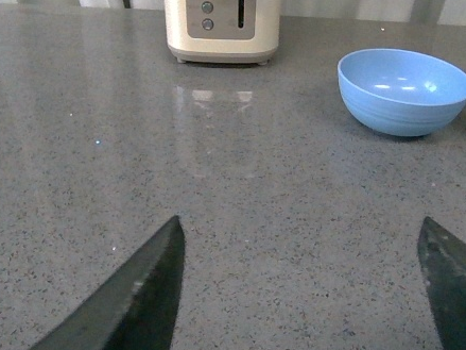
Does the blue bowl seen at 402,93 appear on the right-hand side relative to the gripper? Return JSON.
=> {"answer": true}
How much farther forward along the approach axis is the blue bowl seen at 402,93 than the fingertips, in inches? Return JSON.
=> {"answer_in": 14.5}
